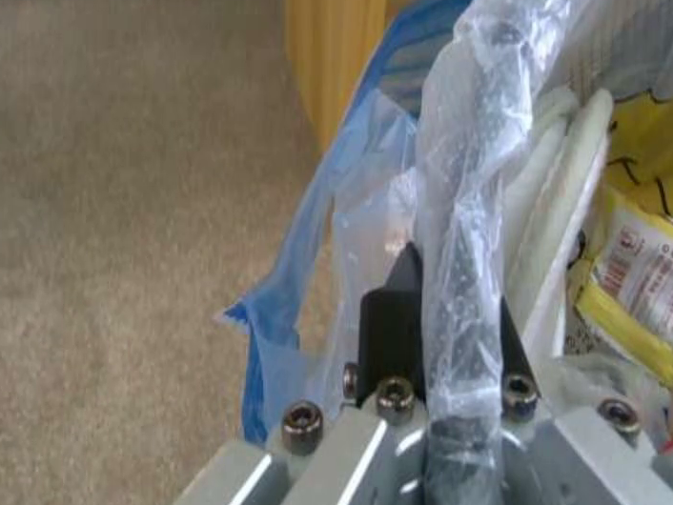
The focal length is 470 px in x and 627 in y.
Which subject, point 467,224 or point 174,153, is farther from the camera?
point 174,153

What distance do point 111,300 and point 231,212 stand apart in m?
0.17

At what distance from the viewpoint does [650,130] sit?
0.586 ft

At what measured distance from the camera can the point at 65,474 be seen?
46.4 centimetres

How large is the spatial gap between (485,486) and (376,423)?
25 millimetres

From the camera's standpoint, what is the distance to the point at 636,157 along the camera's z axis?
0.19 meters

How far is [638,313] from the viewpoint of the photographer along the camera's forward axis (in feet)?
0.64

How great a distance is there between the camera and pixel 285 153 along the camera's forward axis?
2.406 feet

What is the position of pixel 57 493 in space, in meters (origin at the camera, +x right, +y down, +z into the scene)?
(-0.262, 0.171, 0.455)

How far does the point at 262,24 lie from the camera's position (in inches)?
36.86

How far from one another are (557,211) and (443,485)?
0.09 metres

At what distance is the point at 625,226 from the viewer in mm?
194

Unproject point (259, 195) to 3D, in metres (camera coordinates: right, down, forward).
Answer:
(-0.107, -0.060, 0.682)

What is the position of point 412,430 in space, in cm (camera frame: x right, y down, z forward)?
(1.6, 2.8, 9.4)

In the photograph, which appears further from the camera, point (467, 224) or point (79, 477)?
point (79, 477)

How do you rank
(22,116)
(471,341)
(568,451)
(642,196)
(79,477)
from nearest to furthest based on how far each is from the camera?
(568,451) < (471,341) < (642,196) < (79,477) < (22,116)

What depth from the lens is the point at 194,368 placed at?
1.745ft

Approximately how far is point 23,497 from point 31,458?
2.9 cm

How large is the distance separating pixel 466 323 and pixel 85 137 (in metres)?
0.75

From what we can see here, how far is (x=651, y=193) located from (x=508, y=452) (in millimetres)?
149

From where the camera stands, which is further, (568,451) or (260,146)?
(260,146)

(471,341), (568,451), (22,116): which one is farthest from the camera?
(22,116)

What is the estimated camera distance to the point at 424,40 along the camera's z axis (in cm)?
18.0
